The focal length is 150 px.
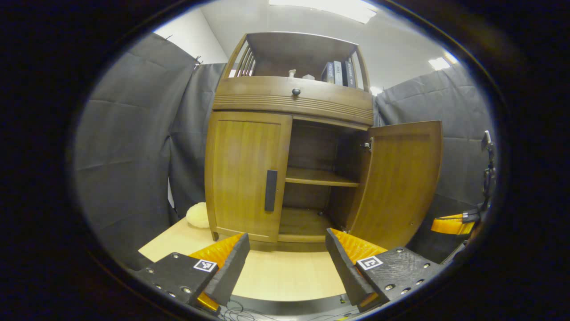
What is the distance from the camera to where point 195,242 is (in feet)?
1.511

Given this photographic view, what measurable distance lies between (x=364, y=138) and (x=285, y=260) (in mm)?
635

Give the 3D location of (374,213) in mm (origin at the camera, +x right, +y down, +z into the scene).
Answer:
(280, 178, 353)

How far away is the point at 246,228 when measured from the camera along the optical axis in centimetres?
49.3

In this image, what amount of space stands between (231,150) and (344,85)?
62.4 centimetres

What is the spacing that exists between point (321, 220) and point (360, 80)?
2.902 feet

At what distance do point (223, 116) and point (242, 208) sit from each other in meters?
0.372

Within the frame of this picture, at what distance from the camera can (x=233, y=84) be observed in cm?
42.5

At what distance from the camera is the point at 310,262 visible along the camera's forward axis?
17.75 inches

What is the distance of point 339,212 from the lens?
619 mm

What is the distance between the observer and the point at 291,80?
0.426 meters

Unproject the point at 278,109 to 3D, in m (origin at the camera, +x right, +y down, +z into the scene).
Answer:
(-0.021, -0.199, 0.434)

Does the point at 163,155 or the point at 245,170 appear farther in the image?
the point at 163,155

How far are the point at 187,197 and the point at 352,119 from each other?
133.8 cm

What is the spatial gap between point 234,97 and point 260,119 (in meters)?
0.143

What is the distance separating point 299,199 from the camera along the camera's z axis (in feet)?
2.851

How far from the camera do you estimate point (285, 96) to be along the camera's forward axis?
43.1cm

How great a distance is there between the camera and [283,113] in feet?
1.456

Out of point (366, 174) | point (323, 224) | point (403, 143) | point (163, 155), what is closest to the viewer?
point (403, 143)

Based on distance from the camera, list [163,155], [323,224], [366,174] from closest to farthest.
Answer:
1. [366,174]
2. [323,224]
3. [163,155]

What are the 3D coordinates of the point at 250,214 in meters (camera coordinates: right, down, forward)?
(-0.124, 0.214, 0.483)

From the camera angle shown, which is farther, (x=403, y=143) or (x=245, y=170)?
(x=245, y=170)

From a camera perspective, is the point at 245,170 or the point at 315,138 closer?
the point at 245,170
